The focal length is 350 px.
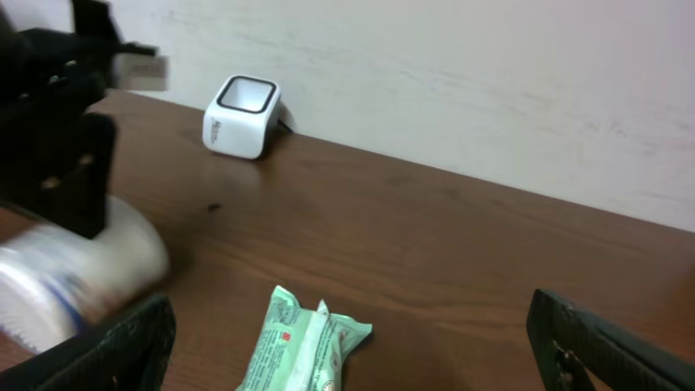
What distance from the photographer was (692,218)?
0.571 metres

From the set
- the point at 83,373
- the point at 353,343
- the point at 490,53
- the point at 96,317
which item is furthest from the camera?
the point at 490,53

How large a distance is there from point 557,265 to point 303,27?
1.595ft

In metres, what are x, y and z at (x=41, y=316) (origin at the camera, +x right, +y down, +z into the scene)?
(-0.166, 0.067, 0.192)

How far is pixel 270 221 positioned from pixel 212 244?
72mm

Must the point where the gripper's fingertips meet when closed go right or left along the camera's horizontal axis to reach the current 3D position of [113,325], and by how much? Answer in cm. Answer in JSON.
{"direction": "left", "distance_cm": 4.8}

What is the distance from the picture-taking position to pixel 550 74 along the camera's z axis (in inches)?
19.95

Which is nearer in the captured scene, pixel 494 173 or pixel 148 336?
pixel 148 336

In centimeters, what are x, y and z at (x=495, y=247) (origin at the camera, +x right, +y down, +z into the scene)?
(19.0, 6.7, 44.0)

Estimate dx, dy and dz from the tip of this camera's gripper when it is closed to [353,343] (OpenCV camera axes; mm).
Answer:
(7, 73, 158)

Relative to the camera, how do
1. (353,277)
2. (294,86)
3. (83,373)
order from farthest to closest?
(294,86)
(353,277)
(83,373)

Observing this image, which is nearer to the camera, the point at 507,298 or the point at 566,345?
the point at 566,345

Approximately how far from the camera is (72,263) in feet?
0.699

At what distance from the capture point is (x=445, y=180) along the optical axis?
0.577 m

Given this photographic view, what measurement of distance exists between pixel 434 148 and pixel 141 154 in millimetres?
440

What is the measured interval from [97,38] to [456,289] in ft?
1.175

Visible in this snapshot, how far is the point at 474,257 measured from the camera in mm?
414

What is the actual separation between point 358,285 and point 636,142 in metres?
0.498

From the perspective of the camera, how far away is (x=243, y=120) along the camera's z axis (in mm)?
481

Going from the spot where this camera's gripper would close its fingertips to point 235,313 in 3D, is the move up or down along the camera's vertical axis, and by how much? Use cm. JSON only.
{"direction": "down", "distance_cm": 6.3}

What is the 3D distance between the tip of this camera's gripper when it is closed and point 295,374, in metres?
0.151

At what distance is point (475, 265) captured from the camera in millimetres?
401

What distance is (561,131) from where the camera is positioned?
0.541m

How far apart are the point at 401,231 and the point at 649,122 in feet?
1.371

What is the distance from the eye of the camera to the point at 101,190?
203mm

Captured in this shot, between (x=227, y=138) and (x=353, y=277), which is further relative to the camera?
(x=227, y=138)

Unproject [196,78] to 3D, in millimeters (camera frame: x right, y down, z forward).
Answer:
(-258, -201, 611)
